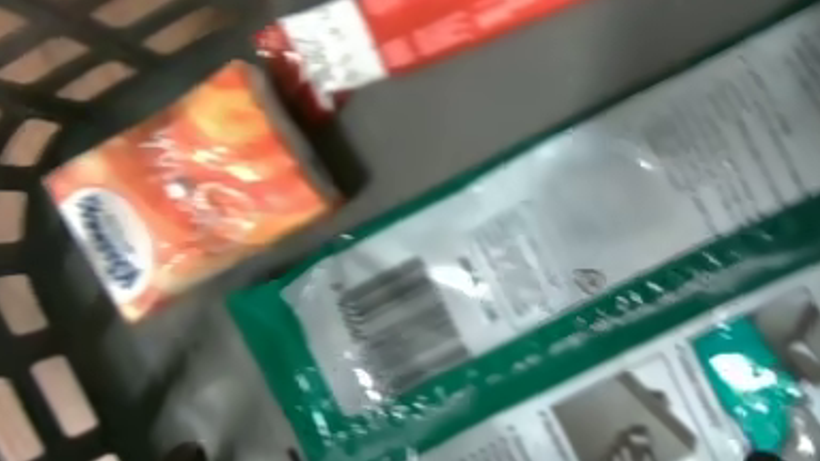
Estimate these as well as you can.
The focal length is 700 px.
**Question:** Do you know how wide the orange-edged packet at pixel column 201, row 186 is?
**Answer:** 0.048 meters

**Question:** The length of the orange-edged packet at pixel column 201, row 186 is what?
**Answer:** 0.073 meters

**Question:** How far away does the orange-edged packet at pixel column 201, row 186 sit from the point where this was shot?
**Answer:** 0.201 meters

